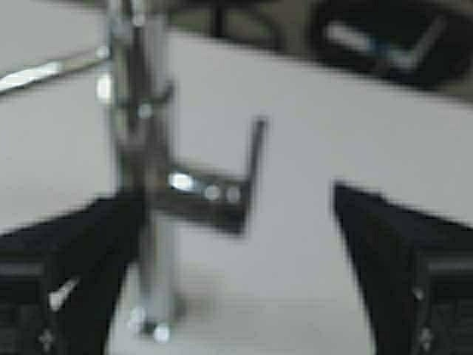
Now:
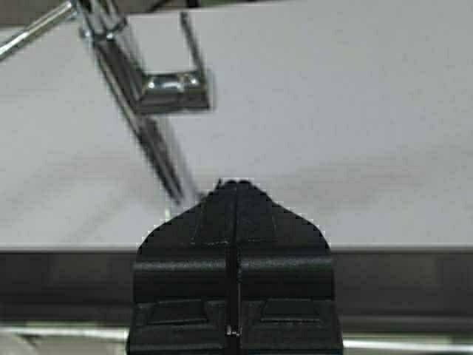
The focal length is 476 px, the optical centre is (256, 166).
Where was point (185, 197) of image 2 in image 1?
[164, 303]
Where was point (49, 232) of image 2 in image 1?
out of view
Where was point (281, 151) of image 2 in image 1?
[292, 263]
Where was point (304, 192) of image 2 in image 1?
[307, 330]
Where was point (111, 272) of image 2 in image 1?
out of view
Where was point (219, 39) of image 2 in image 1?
[255, 92]
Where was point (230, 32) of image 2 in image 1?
[269, 89]
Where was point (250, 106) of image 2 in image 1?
[270, 190]
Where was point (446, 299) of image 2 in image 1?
out of view
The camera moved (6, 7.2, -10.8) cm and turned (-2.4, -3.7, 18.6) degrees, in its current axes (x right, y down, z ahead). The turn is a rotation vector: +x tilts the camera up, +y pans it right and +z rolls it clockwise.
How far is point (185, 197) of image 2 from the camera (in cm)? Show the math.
Match in image 1: (164, 303)
Lens distortion: small
Without the rotation = (164, 303) rotated by (2.4, 3.7, -18.6) degrees = (240, 298)
Parallax in y = 298 - 197 = 101 px
Pixels from centre = 298 - 166 = 132 px
Depth = (focal length * move down - pixels from centre * move ahead) / parallax = (476 * 7.2 - 132 * (-10.8)) / 101 = (3427.2 - (-1425.6)) / 101 = 4852.8 / 101 = 48.0 cm
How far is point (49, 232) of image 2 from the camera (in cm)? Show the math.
Match in image 1: out of view, so can't triangulate
Estimated depth ≈ 54.5 cm
